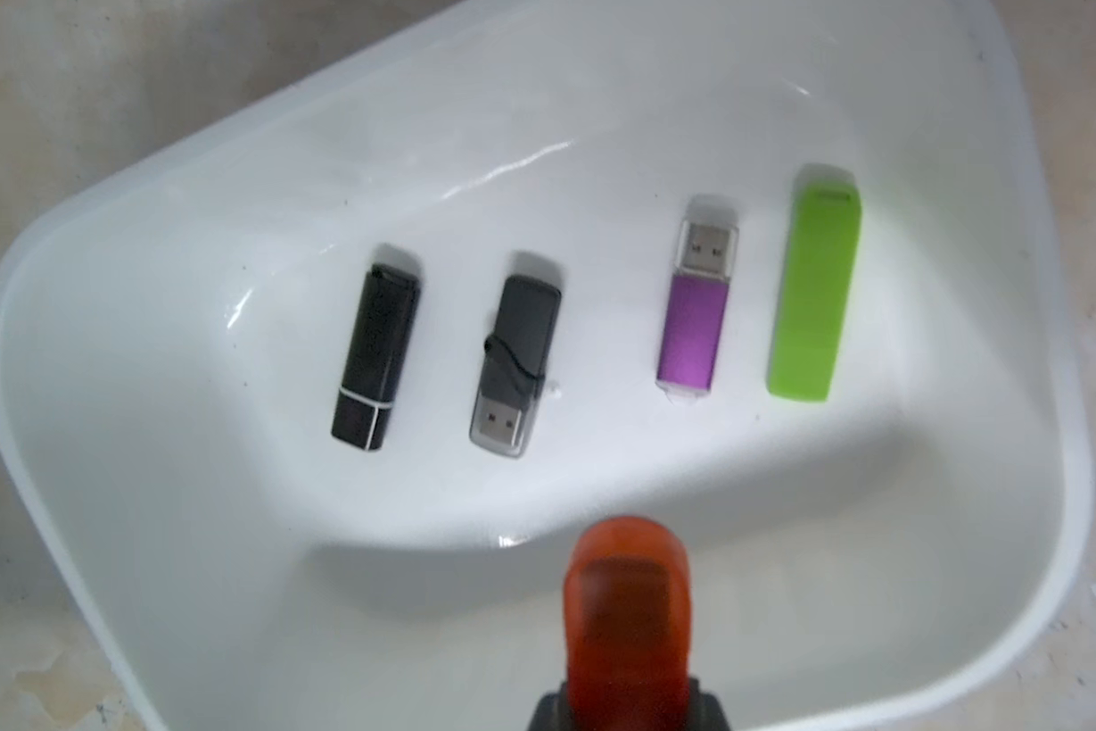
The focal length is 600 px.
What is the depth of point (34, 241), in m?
0.14
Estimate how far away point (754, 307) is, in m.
0.18
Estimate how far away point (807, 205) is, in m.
0.17
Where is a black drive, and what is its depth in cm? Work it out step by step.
Pixel: (377, 361)
Edge pixels: (354, 447), (396, 268)
Span in the image = √((396 - 354)² + (447 - 268)²) = 184 px
Physical span ≈ 5.8 cm
Depth = focal length × physical span / span in the image = 600 × 5.8 / 184 = 18.9 cm
